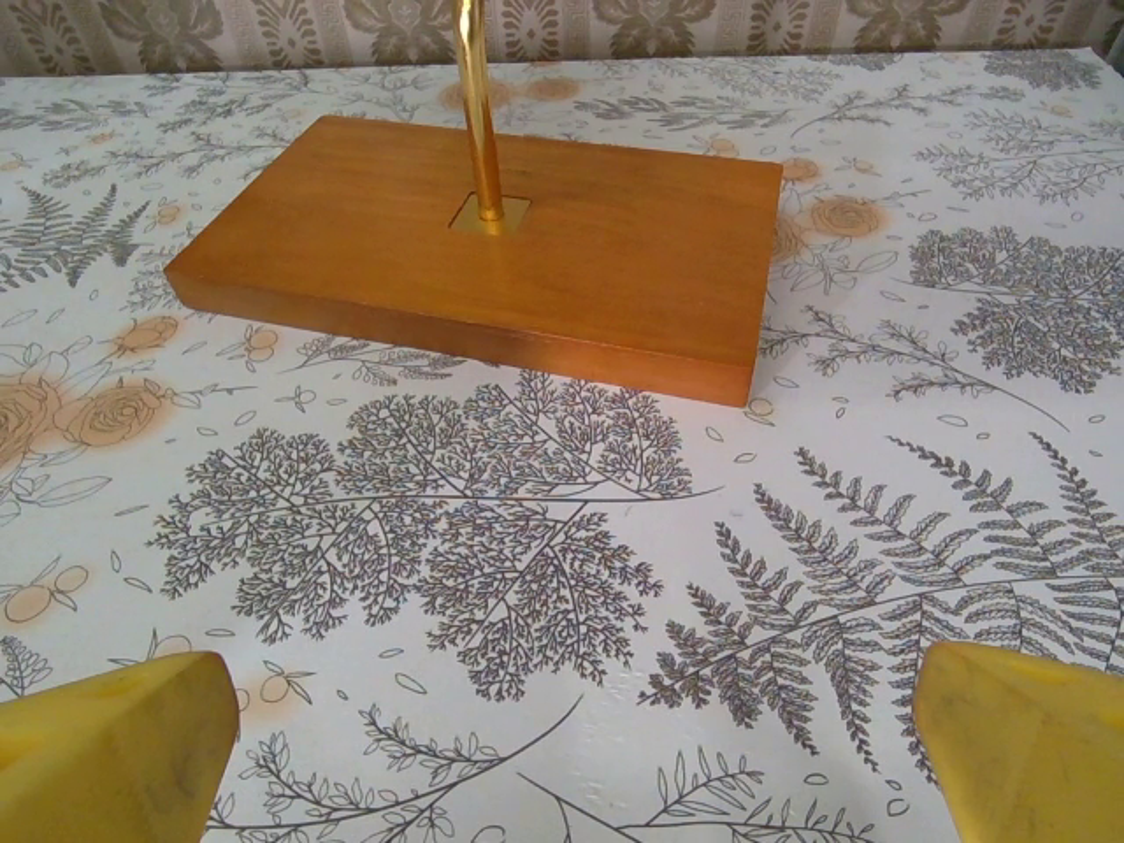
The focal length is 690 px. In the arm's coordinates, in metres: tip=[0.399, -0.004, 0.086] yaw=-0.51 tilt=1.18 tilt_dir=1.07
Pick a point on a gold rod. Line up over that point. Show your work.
Gold rod: pixel (475, 108)
Going straight down, the gripper lands at: (586, 811)
Offset right in the picture ≈ -0.029 m
Offset up in the picture ≈ 0.196 m
Picture right, in the arm's axes = (cos(yaw), sin(yaw)) = (cos(-0.51), sin(-0.51)) = (0.873, -0.488)
Picture up, in the arm's axes = (-sin(yaw), cos(yaw)) = (0.488, 0.873)
Move = offset right × picture right + offset up × picture up = -0.029 × (0.873, -0.488) + 0.196 × (0.488, 0.873) = (0.070, 0.185) m
Target = tip + move = (0.399, -0.004) + (0.070, 0.185) = (0.469, 0.181) m
Distance to move = √(0.070² + 0.185²) = 0.198 m
Already lined up (within 0.02 m)? 0.198 ≥ 0.02, so no
